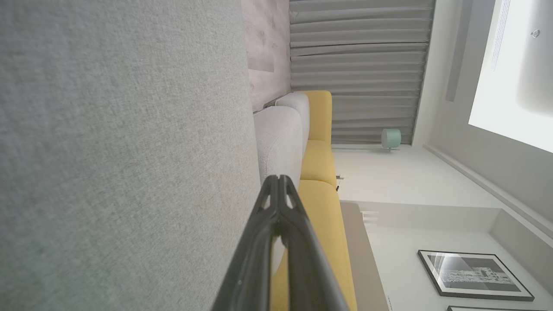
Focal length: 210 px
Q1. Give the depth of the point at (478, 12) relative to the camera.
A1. 2.3 m

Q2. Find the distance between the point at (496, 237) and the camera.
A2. 1.8 m

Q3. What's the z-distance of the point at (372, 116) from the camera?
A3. 3.4 m

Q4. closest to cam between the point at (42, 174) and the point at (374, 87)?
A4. the point at (42, 174)

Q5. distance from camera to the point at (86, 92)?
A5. 0.1 m

